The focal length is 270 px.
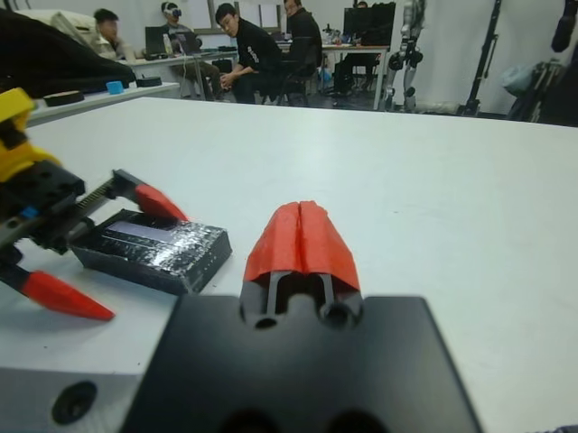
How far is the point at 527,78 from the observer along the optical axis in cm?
200.4

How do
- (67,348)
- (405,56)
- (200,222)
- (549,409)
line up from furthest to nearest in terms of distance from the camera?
1. (405,56)
2. (200,222)
3. (67,348)
4. (549,409)

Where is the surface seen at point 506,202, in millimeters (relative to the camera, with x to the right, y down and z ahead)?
(219, -33, 282)

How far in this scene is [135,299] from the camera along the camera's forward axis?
19.0cm

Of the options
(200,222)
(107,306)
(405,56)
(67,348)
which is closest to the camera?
(67,348)

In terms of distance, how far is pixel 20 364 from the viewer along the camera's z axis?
0.494ft

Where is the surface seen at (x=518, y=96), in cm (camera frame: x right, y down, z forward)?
(173.4, -107.4, 207.8)

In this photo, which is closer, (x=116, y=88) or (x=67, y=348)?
(x=67, y=348)

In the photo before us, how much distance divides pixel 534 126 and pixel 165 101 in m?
0.959

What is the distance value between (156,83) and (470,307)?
123.1 cm

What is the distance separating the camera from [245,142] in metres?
0.476

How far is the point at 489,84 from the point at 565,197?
9.499 feet

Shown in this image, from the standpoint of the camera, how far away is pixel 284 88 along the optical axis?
233.0cm

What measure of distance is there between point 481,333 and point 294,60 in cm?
261.3

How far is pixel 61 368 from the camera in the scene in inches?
5.88

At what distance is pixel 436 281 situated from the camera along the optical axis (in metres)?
0.194

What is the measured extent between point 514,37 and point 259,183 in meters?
3.057

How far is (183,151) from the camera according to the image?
45.2 cm

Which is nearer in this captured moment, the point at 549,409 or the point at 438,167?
the point at 549,409

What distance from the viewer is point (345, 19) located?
2.764m

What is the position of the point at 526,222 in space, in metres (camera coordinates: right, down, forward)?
(0.216, -0.011, 0.251)

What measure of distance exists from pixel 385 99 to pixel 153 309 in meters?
2.957

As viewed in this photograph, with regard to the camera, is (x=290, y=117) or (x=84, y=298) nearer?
(x=84, y=298)
